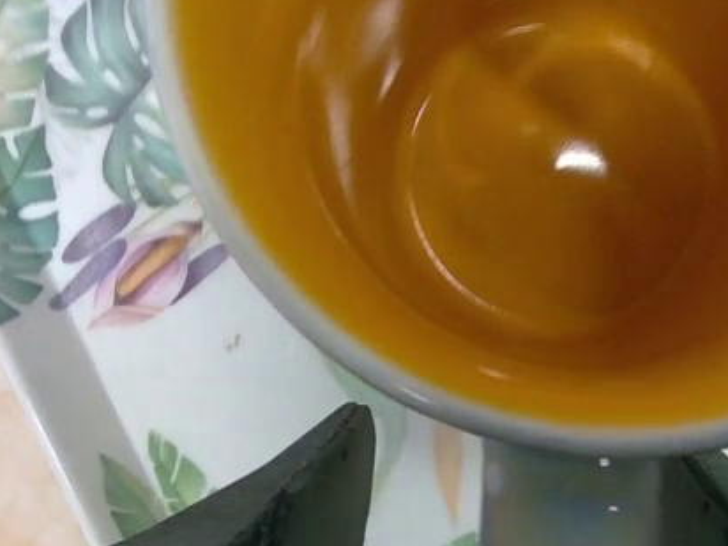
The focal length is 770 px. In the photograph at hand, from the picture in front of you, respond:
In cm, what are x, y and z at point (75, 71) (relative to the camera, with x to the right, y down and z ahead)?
(-7.1, -5.0, 21.0)

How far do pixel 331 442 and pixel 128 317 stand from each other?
0.331ft

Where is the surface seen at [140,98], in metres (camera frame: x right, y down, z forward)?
(-0.054, -0.043, 0.206)

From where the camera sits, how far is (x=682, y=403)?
0.227 ft

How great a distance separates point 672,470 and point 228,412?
120mm

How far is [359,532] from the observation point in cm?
13.4

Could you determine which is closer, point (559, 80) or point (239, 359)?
point (559, 80)

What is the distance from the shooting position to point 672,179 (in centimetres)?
16.1

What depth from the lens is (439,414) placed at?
70 millimetres

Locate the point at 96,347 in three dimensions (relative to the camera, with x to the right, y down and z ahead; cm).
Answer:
(-6.6, 1.9, 20.6)

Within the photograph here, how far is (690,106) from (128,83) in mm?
137

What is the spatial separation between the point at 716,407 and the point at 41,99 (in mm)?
192

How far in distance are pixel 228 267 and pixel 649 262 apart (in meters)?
0.10

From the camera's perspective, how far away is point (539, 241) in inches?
6.69

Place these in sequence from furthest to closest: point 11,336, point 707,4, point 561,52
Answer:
point 11,336, point 561,52, point 707,4

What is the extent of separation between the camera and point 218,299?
0.654 feet

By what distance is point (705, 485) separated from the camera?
92mm

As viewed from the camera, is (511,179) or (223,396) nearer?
(511,179)

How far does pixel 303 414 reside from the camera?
0.636 feet

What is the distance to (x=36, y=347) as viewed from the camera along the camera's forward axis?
0.20m

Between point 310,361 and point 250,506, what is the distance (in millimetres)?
100

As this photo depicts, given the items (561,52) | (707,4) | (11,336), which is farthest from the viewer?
(11,336)

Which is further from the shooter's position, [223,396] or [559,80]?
[223,396]
